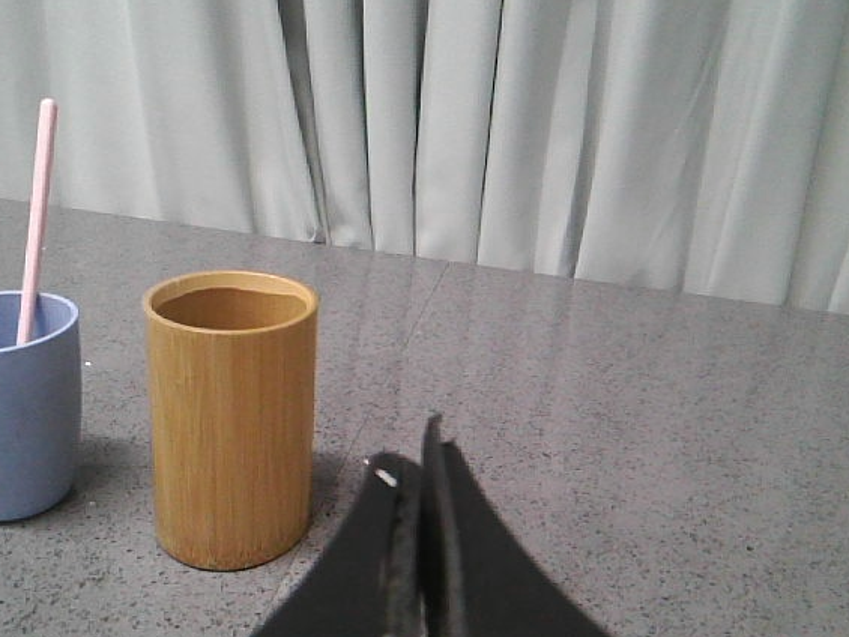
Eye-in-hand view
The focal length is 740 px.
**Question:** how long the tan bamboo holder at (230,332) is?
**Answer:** about 151 millimetres

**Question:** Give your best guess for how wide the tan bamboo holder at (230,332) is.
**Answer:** about 76 millimetres

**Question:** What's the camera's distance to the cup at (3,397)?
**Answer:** about 355 millimetres

